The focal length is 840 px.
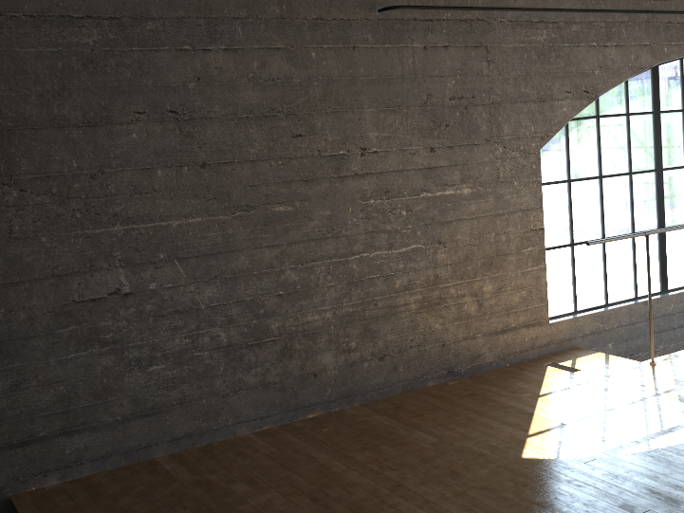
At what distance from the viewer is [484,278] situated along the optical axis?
17.7ft

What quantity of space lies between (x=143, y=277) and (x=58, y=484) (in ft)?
3.46

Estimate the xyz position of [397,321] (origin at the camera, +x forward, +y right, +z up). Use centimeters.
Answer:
(506, 33, -39)

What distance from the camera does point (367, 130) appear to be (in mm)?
4829

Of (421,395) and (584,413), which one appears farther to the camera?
(421,395)

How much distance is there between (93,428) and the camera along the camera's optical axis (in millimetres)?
4139

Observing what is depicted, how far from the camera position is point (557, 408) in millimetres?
4696

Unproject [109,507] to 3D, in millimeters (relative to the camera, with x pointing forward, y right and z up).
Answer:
(3767, -1029, -1107)

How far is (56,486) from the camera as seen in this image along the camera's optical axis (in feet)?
13.2

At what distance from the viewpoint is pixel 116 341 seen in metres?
4.16

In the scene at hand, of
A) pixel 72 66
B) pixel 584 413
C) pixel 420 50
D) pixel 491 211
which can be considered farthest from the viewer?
pixel 491 211

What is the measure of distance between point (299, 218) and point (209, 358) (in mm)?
903

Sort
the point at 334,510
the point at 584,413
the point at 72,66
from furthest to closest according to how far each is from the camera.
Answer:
the point at 584,413 > the point at 72,66 > the point at 334,510

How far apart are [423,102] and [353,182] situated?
694mm

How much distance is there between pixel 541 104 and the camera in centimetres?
553

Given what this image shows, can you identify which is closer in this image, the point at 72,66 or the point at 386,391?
the point at 72,66

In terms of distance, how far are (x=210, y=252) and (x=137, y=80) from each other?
96 centimetres

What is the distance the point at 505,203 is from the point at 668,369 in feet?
4.61

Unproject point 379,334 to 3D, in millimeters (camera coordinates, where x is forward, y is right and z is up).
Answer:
(4997, 222, -454)

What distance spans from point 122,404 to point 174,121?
1.44 metres

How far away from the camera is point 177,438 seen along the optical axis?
4.38 metres

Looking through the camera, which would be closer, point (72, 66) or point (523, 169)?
point (72, 66)

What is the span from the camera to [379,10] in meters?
4.77
